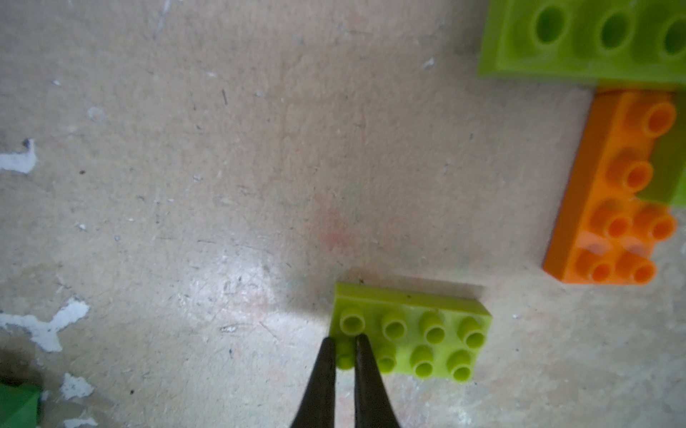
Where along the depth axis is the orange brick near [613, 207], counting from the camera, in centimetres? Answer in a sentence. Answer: The orange brick near [613, 207] has a depth from the camera of 8.3 centimetres.
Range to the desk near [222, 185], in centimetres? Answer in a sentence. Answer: The distance from the camera to the desk near [222, 185] is 8.6 centimetres.
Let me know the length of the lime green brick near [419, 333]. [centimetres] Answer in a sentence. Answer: Measured along its longest side, the lime green brick near [419, 333] is about 6.0 centimetres.
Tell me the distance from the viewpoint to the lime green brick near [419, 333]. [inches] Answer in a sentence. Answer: The distance from the camera to the lime green brick near [419, 333] is 3.7 inches.
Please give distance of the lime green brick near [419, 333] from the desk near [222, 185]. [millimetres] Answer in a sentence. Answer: From the lime green brick near [419, 333] to the desk near [222, 185] it is 91 millimetres.
